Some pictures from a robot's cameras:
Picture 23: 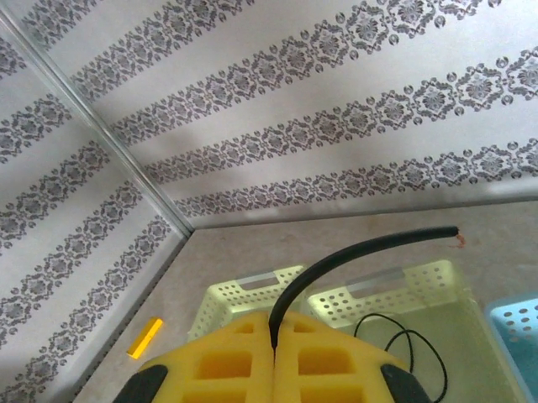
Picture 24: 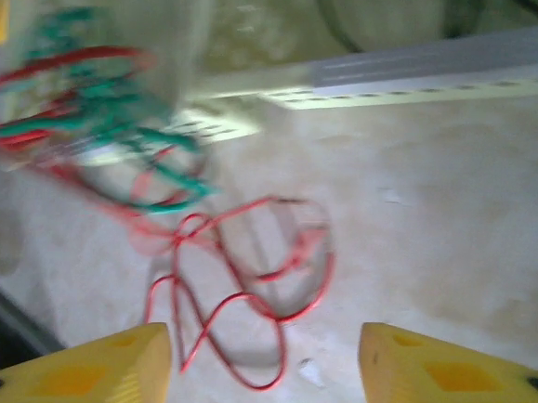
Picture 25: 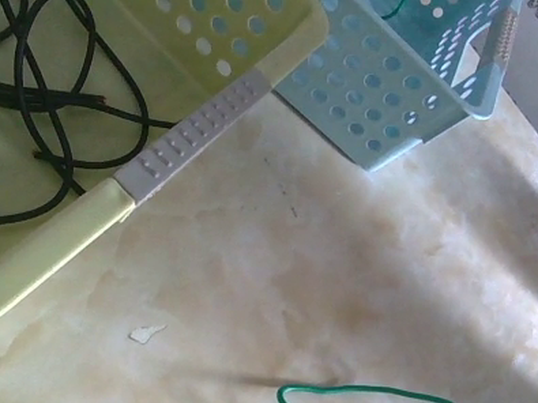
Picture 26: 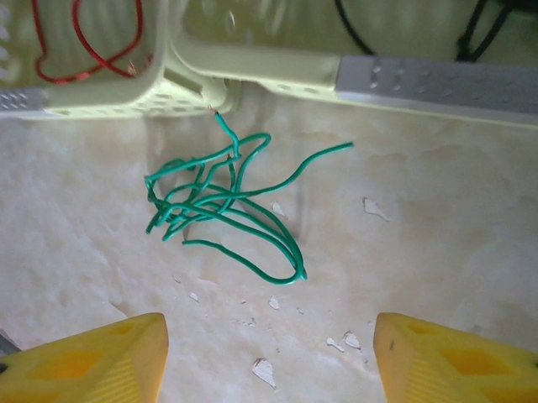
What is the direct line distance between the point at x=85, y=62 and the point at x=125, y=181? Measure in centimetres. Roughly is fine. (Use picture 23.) About 31 cm
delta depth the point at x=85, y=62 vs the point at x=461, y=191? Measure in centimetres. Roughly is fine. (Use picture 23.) About 15 cm
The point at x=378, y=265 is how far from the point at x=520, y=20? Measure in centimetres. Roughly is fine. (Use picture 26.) About 13 cm
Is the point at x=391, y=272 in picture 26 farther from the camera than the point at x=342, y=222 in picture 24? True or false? False
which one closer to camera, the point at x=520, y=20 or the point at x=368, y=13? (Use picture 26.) The point at x=520, y=20
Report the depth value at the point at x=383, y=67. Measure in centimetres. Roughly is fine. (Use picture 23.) About 49 cm
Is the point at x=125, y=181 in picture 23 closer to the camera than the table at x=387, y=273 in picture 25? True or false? False
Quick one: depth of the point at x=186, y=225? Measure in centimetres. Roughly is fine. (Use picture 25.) About 26 cm
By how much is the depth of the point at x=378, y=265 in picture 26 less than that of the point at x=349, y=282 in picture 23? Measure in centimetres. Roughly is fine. 30 cm
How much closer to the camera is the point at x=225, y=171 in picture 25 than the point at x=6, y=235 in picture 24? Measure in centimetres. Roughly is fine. 17 cm
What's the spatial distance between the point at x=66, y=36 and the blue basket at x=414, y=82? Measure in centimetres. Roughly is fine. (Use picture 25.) About 18 cm
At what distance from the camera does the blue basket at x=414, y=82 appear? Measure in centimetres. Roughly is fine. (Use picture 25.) About 28 cm
